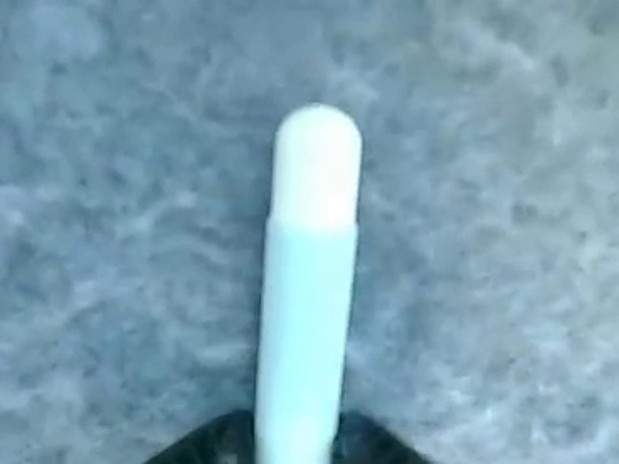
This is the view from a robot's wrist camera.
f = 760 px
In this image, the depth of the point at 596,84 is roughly eleven centimetres.
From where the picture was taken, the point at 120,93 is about eleven centimetres away.
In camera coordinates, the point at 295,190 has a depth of eleven centimetres.
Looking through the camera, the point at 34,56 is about eleven centimetres away.
